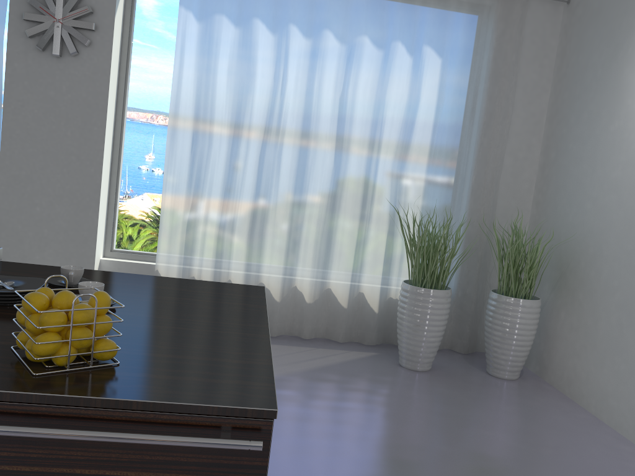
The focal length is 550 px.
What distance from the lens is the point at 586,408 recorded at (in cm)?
380

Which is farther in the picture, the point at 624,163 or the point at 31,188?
the point at 31,188

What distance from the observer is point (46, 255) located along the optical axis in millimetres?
4273

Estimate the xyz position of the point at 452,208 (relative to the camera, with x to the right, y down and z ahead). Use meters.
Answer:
(1.15, -0.25, 4.65)

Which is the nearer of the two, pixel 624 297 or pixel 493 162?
pixel 624 297

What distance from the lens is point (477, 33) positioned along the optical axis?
4510 millimetres

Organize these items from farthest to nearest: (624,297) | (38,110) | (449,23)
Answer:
1. (449,23)
2. (38,110)
3. (624,297)

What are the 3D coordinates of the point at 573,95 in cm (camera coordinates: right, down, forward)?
(204, -114, 439)

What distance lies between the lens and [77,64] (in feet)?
13.6

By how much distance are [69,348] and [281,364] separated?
2.86 metres

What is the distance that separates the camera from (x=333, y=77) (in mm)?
4419

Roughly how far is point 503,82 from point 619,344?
227cm

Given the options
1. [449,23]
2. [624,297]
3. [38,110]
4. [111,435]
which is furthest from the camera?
[449,23]

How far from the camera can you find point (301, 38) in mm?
4368

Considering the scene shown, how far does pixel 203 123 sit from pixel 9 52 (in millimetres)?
1477

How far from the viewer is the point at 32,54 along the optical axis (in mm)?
4096

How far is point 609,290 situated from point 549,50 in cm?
220

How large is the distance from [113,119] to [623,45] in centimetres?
383

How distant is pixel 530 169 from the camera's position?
4.81 m

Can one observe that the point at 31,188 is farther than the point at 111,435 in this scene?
Yes

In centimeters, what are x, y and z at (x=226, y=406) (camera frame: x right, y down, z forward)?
(-19, 35, 113)

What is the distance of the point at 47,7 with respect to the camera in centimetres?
407

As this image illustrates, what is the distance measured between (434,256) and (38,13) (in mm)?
3446
